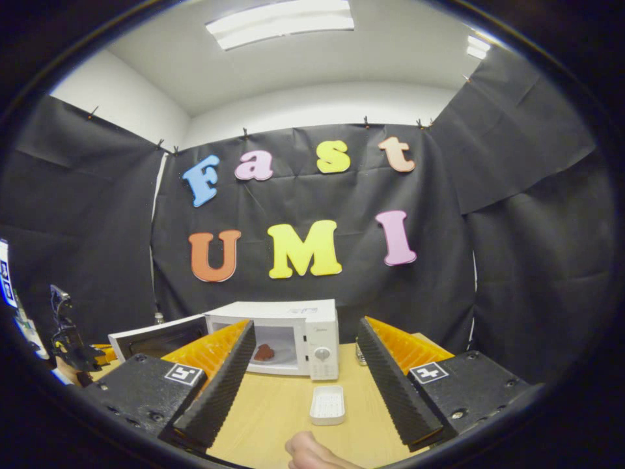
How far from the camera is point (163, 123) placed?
4.006 feet

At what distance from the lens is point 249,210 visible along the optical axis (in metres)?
1.068

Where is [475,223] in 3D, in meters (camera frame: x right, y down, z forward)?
(0.819, -0.070, 0.804)

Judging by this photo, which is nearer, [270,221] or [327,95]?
[270,221]

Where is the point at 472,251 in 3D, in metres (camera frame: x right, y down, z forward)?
(0.837, 0.090, 0.847)

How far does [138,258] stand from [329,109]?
5.868 ft

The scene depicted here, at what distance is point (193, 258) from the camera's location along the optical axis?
96.1cm

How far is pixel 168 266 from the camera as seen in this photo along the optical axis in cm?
92.9

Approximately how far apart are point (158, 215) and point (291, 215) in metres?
0.809

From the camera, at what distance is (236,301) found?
3.028 feet

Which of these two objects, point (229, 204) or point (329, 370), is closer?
point (329, 370)

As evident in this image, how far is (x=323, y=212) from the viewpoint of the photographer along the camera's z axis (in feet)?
3.427

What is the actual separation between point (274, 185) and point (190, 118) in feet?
5.117

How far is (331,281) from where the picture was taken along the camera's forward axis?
0.960 metres

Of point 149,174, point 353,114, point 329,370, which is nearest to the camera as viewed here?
point 329,370

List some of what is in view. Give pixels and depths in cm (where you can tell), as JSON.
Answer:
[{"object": "microwave", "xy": [312, 322], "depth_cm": 51.9}, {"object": "white dish", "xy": [328, 404]}]

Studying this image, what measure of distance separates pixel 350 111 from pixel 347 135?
513mm

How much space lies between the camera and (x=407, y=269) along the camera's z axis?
3.027ft
